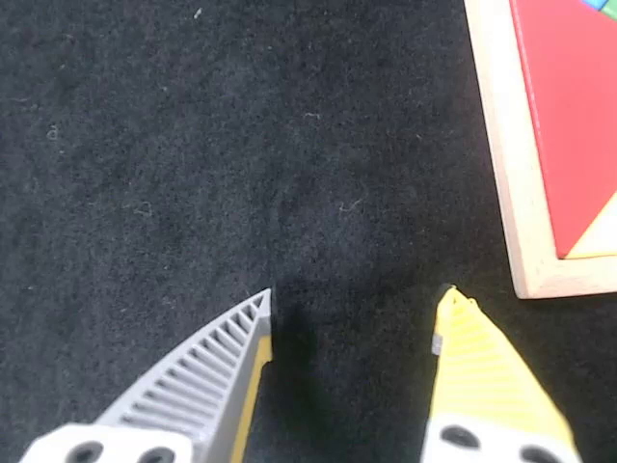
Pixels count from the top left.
**Question:** Taking depth into account, what's the distance between the spot at (110, 325) and the spot at (444, 32), in centimetres? Tell me briefly.
**Answer:** approx 14.3 cm

**Question:** Distance of the spot at (235, 431) from the lens, in centimetres? Tell me briefly.
**Answer:** About 9.1 cm.

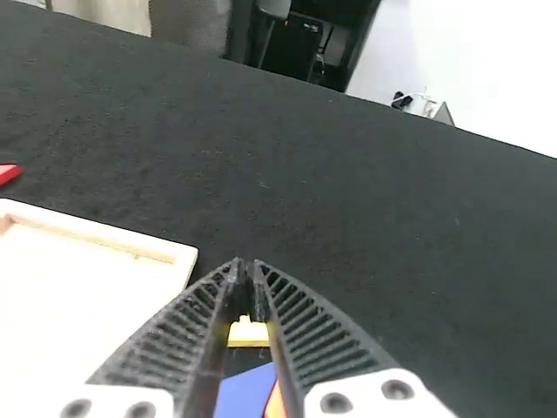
**Question:** Taking depth into account, what's the distance between the spot at (169, 353) and the spot at (197, 194), in centimetres? Tell me briefly.
**Answer:** approx 18.9 cm

**Question:** Distance of the spot at (308, 97) from the lens, in centimetres? Tell me briefly.
**Answer:** About 38.5 cm.

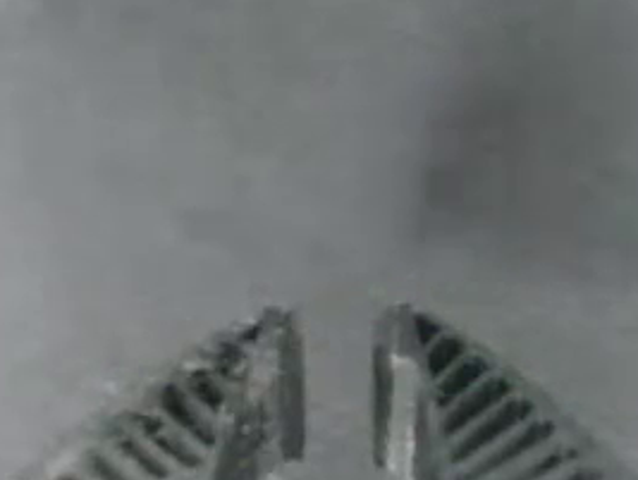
**Question:** Taking depth into account, what's the distance between the spot at (632, 359) and the spot at (22, 263), in centimetres? Tell me briefly.
**Answer:** approx 8.0 cm

**Question:** Distance of the spot at (632, 359) from the lens, in centimetres? Tell me briefly.
**Answer:** About 14.1 cm.

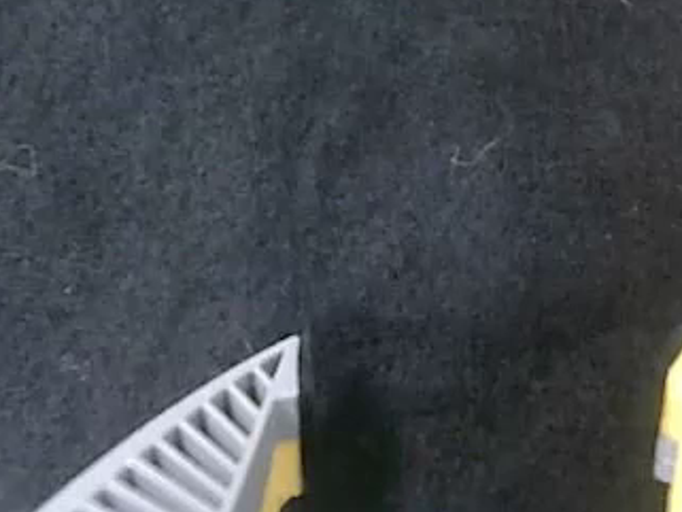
**Question:** Taking depth into account, what's the distance between the spot at (506, 181) and the spot at (332, 151), in centimetres? Tell me briefly.
**Answer:** approx 2.6 cm

**Question:** Distance of the spot at (60, 37) from the lens, in centimetres? Tell me briefly.
**Answer:** About 14.5 cm.

